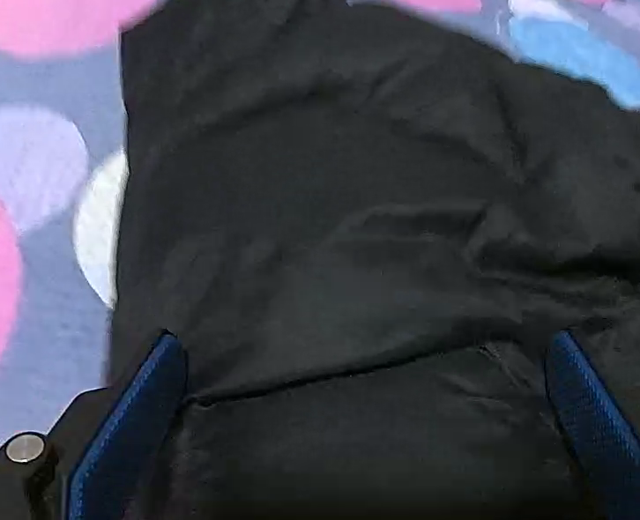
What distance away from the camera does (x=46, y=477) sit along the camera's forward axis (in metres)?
0.072

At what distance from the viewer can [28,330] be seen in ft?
0.657

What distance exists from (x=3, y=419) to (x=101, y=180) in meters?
0.127

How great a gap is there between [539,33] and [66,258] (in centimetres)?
41.3

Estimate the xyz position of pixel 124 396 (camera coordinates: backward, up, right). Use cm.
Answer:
(-9.0, -2.4, -3.4)

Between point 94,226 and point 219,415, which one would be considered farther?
point 94,226

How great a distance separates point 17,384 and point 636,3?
2.444 ft

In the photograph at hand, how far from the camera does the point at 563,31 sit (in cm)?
43.8

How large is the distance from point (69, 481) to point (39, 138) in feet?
0.786

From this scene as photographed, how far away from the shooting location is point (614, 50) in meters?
0.435

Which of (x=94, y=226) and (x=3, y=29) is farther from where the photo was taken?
(x=3, y=29)

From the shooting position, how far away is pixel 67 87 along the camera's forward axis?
0.286m

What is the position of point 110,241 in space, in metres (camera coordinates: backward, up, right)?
(-0.234, 0.007, -0.095)

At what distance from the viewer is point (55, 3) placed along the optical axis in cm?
33.6

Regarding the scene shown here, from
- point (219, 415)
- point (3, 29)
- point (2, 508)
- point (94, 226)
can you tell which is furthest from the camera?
point (3, 29)

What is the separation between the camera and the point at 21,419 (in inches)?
7.01

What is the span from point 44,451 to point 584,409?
3.60 inches

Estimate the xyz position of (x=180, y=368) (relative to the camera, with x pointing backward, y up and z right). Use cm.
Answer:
(-10.8, -2.3, -2.9)

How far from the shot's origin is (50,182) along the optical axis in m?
0.245

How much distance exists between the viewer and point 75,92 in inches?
11.20

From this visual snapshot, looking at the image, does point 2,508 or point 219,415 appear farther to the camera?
point 219,415

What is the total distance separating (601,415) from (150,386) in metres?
0.080

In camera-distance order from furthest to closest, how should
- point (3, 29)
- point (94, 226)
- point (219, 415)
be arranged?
point (3, 29) > point (94, 226) > point (219, 415)
